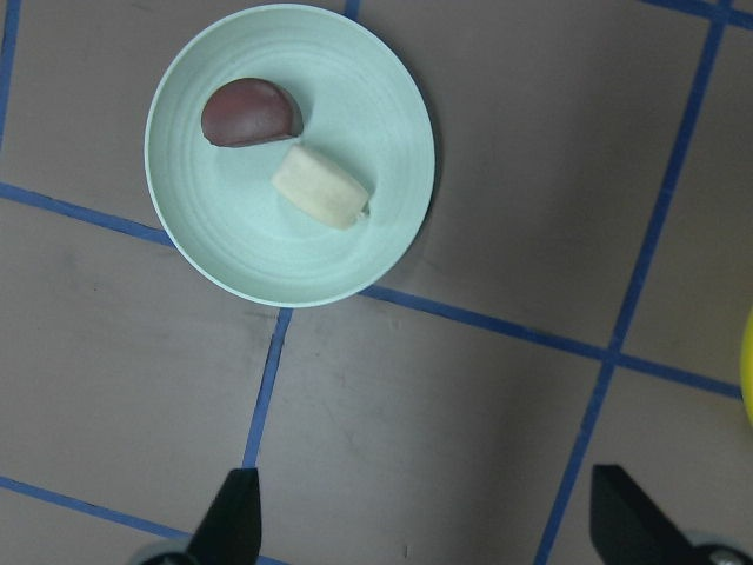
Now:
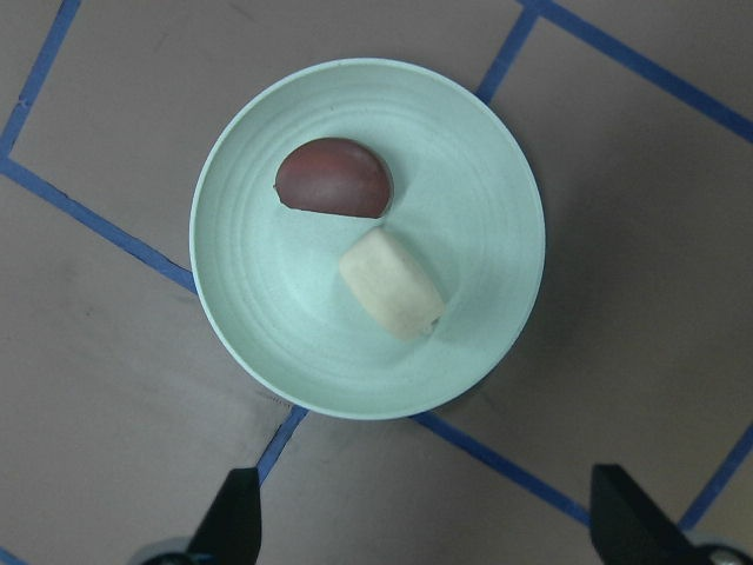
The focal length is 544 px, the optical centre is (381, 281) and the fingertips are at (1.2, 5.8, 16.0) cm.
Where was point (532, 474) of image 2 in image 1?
[485, 315]
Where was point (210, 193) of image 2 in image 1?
[157, 158]
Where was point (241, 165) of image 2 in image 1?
[176, 128]
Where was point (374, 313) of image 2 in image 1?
[318, 220]
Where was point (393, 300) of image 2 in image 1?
[326, 200]
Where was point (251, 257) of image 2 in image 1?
[207, 202]
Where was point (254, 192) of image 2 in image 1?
[194, 148]
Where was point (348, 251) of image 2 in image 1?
[280, 172]
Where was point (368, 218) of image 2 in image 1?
[286, 138]
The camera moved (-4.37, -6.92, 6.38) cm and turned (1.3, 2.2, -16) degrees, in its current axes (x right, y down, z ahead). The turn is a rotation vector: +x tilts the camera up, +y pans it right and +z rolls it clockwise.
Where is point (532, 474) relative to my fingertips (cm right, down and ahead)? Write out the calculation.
Match in image 1: (485, 315)
Lens distortion: small
Without the rotation = (485, 315) rotated by (-1.3, -2.2, 16) degrees = (449, 351)
Parallax in y = 351 - 474 = -123 px
Pixels from centre = 351 - 281 = 70 px
Depth = (focal length * move down - pixels from centre * move ahead) / parallax = (544 * (-6.92) - 70 * 6.38) / (-123) = (-3764.48 - 446.6) / (-123) = -4211.08 / (-123) = 34.2 cm
Right of the camera = (x - centre x) * depth / focal length = (532 - 381) * 34.2 / 544 = 9.5 cm
Down from the camera = (y - centre y) * depth / focal length = (474 - 281) * 34.2 / 544 = 12.1 cm
From the fingertips = (right, down, depth) - fingertips = (9.5, 12.1, 34.2) - (1.2, 5.8, 16.0) = (8.3, 6.3, 18.2) cm
Would the fingertips close on that exact spot? no
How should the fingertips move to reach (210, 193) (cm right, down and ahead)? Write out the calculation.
Match in image 1: (157, 158)
Lens distortion: small
Without the rotation = (157, 158) rotated by (-1.3, -2.2, 16) degrees = (176, 109)
Parallax in y = 109 - 193 = -84 px
Pixels from centre = 109 - 281 = -172 px
Depth = (focal length * move down - pixels from centre * move ahead) / parallax = (544 * (-6.92) - (-172) * 6.38) / (-84) = (-3764.48 - (-1097.36)) / (-84) = -2667.12 / (-84) = 31.8 cm
Right of the camera = (x - centre x) * depth / focal length = (210 - 381) * 31.8 / 544 = -10.0 cm
Down from the camera = (y - centre y) * depth / focal length = (193 - 281) * 31.8 / 544 = -5.1 cm
From the fingertips = (right, down, depth) - fingertips = (-10.0, -5.1, 31.8) - (1.2, 5.8, 16.0) = (-11.2, -10.9, 15.8) cm
Would the fingertips close on that exact spot? no
